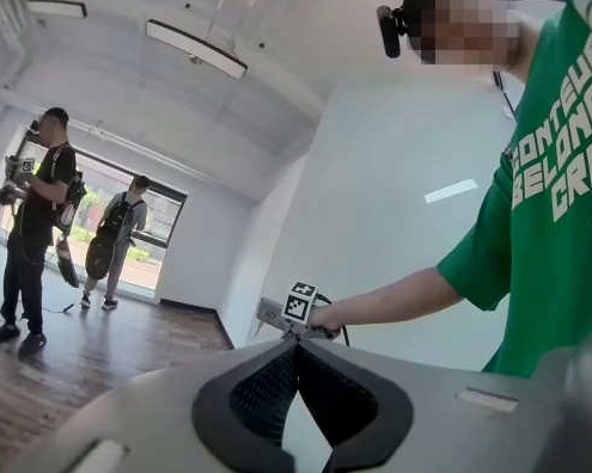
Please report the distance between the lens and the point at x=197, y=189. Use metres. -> About 2.76 m.
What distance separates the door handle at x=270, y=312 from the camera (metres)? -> About 0.53 m.
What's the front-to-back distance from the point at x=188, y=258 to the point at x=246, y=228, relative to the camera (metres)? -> About 0.44 m.
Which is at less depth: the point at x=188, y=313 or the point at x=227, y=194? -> The point at x=188, y=313.
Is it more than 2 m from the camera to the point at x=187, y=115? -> Yes.
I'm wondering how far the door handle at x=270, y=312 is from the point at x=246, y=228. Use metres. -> About 2.67 m.
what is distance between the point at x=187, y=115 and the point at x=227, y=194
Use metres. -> About 1.52 m.
